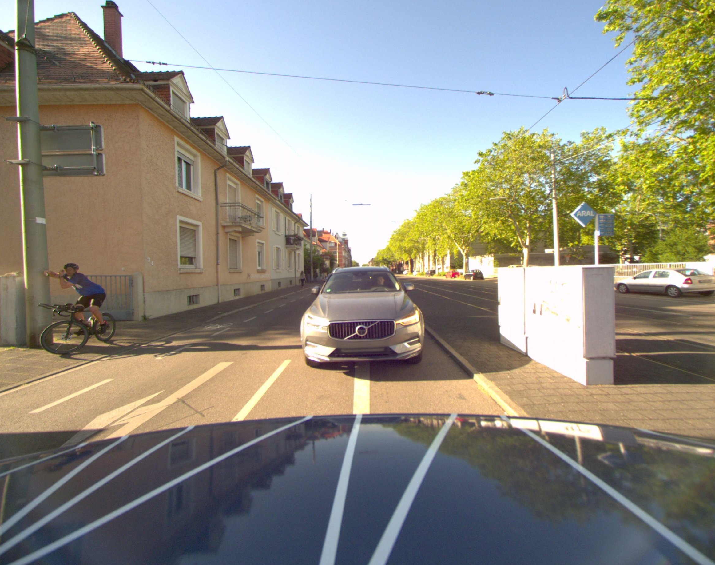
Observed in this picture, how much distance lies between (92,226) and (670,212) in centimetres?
5789

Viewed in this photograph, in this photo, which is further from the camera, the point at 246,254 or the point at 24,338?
the point at 246,254

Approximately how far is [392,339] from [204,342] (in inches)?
222

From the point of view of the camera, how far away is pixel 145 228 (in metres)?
9.46

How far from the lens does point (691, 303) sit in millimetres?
12079

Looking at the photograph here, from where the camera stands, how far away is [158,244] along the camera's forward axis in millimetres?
10045

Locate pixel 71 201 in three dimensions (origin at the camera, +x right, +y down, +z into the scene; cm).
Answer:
(-938, -266, 918)

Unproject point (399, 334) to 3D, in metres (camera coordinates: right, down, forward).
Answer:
(0.57, 0.71, 3.87)

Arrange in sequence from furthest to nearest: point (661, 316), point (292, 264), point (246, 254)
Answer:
point (292, 264) → point (246, 254) → point (661, 316)

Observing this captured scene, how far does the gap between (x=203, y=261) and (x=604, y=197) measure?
3105 cm

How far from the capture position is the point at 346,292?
7.32m

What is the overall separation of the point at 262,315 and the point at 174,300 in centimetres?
327

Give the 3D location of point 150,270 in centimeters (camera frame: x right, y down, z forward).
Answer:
(-714, -41, 968)

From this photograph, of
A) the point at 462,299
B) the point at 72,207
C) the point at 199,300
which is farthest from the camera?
the point at 462,299

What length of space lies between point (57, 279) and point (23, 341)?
1.51m

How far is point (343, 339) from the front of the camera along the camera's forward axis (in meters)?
3.84

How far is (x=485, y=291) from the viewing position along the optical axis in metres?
17.6

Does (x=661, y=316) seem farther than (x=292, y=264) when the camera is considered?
No

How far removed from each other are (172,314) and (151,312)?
3.49ft

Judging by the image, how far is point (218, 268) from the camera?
1402cm

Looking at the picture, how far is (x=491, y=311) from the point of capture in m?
9.88

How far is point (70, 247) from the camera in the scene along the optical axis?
9.28 meters

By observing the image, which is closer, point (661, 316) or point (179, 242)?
point (661, 316)
